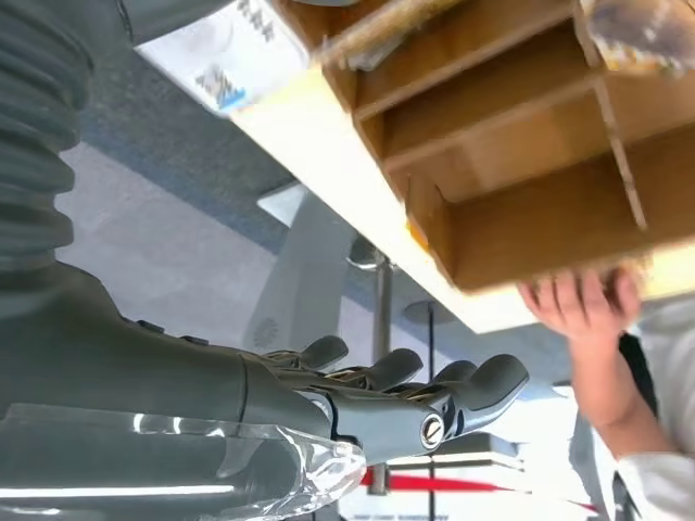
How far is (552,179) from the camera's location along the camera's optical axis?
0.245m

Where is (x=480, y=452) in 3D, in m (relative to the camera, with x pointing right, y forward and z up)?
(1.540, 5.258, -2.216)

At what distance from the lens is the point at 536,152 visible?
241 mm

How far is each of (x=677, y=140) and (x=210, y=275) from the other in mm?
2320

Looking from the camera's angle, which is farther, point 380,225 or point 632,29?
point 380,225

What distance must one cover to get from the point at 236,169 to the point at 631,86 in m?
1.570

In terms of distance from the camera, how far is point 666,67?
199 millimetres

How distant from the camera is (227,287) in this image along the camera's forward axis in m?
2.466

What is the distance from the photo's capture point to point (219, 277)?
2379 mm

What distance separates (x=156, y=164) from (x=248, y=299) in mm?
1036

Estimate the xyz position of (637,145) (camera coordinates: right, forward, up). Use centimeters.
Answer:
(14.6, 22.3, 5.8)

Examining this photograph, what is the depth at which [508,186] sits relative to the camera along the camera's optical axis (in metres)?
0.260

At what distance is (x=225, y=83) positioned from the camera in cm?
27.9

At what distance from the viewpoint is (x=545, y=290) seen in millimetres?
482

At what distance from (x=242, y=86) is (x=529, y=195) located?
0.177m

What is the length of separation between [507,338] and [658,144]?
9.181ft

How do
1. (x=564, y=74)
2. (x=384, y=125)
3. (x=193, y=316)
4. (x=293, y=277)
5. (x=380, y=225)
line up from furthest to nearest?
(x=193, y=316) > (x=293, y=277) > (x=380, y=225) > (x=384, y=125) > (x=564, y=74)

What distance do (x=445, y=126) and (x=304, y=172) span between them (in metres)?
0.198

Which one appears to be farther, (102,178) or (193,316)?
(193,316)

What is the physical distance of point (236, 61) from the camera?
26.6cm

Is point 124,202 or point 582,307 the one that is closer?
point 582,307

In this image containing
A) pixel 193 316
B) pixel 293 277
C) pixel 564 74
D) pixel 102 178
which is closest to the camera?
pixel 564 74

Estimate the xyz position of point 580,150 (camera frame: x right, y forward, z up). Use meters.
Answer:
(0.121, 0.235, 0.057)
